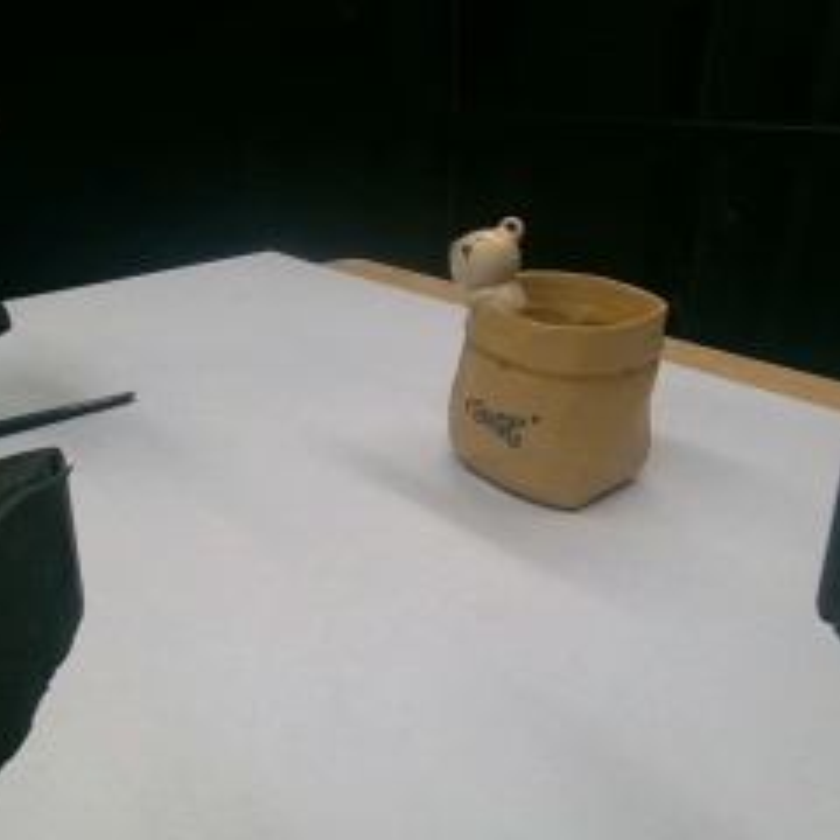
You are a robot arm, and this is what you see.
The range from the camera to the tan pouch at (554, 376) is 28 cm.
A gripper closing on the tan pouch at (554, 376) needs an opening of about 8 cm.
